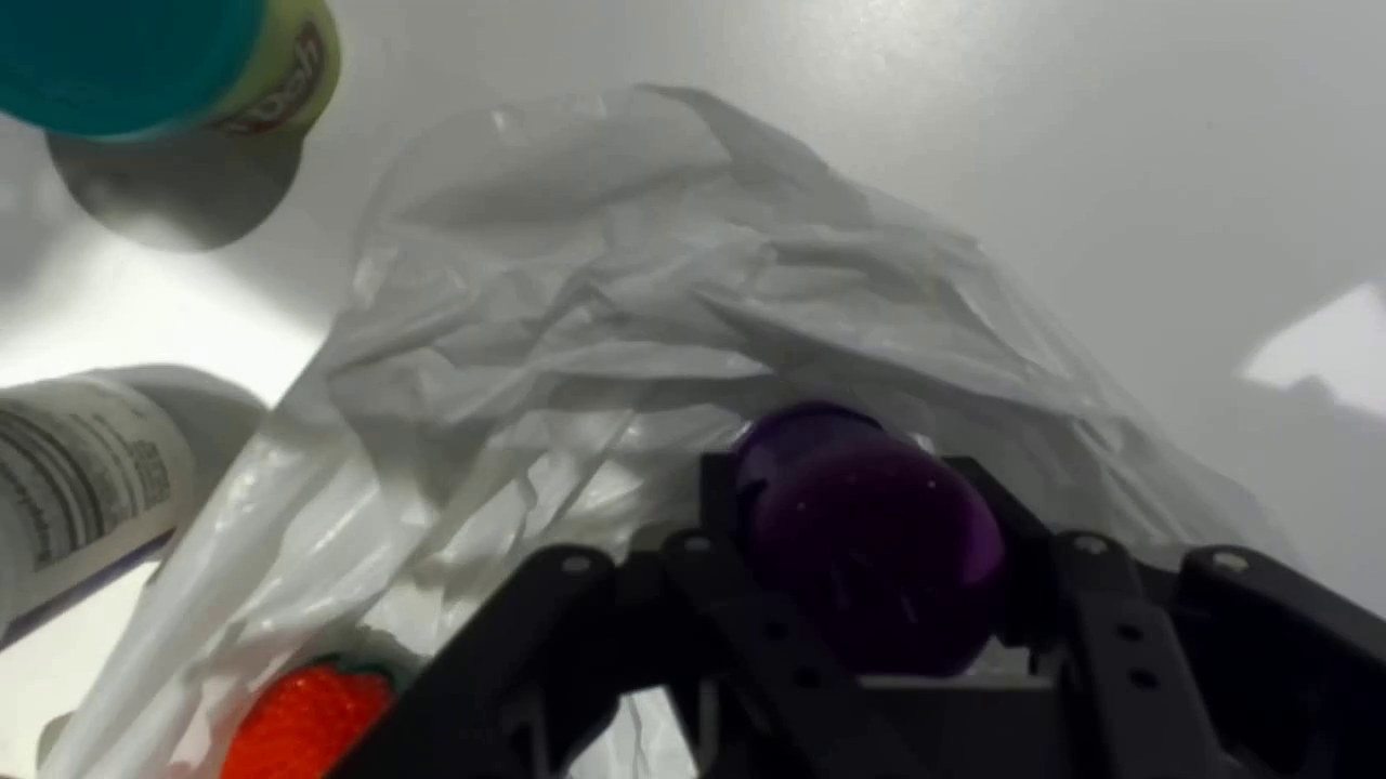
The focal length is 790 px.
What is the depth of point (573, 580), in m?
0.113
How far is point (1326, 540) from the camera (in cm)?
20.8
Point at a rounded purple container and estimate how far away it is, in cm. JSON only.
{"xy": [873, 541], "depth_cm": 13.1}
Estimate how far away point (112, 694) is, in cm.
14.6
